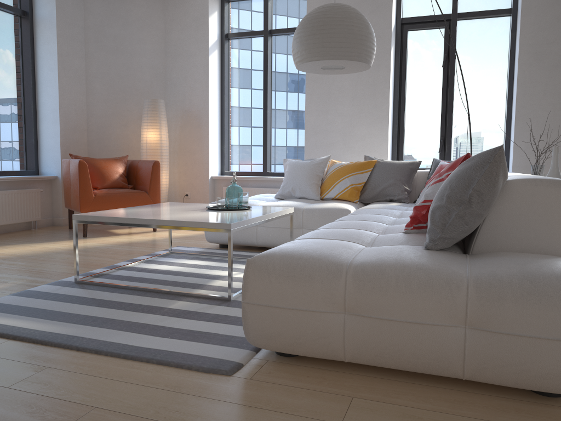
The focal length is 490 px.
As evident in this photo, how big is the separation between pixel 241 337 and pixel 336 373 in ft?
1.64

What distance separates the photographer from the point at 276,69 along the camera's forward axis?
642cm

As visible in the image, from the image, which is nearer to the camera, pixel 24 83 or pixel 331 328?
pixel 331 328

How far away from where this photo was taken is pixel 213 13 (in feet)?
20.7

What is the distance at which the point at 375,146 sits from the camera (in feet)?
18.4

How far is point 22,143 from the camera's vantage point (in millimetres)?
5772

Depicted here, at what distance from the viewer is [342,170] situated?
458cm

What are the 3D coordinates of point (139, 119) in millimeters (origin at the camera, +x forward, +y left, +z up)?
(6377, 1845, 1197)

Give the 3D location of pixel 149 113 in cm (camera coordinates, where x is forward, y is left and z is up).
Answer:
(596, 160, 119)

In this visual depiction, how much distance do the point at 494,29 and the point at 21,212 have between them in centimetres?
565

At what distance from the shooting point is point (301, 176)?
185 inches

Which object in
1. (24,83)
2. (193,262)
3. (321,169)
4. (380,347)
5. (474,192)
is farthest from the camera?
(24,83)

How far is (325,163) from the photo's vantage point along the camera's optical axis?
4.76 m

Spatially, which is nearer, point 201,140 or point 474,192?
point 474,192

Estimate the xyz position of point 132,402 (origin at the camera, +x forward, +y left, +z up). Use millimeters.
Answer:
(1576, 479, -621)

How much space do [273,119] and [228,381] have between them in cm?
511

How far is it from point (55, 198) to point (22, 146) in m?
0.73

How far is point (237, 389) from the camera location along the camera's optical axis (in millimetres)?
1671

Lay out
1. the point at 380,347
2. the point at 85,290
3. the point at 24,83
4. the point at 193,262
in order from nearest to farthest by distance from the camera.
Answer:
the point at 380,347 < the point at 85,290 < the point at 193,262 < the point at 24,83

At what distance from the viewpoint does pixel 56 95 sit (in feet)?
18.6

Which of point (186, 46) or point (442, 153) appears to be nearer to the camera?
point (442, 153)

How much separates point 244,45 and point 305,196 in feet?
9.55

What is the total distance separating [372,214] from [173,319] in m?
1.60
